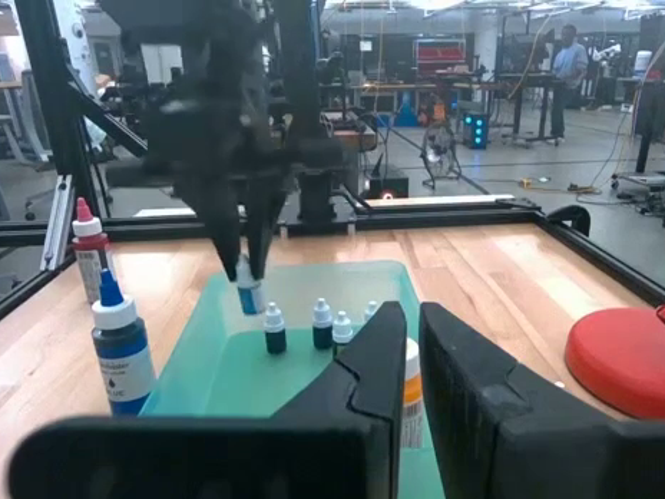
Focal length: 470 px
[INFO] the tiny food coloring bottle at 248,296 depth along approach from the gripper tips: 24 cm
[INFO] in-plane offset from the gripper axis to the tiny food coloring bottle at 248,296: left 10 cm, down 10 cm
